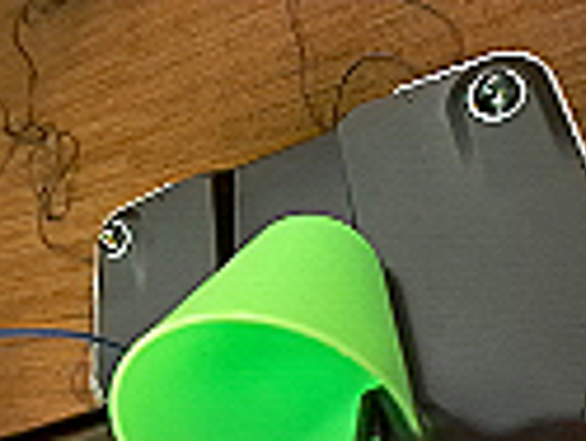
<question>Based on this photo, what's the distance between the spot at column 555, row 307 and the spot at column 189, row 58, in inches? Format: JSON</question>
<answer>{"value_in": 35.5}</answer>
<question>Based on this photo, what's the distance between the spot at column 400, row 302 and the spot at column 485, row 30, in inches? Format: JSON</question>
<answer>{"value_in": 20.6}</answer>
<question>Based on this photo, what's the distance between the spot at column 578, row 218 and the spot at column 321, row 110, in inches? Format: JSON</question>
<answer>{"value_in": 21.5}</answer>
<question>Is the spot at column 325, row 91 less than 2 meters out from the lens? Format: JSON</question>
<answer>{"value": true}</answer>
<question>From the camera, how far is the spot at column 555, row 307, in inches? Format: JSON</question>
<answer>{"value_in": 13.3}</answer>
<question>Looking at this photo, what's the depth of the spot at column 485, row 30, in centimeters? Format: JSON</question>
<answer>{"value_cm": 67.4}</answer>
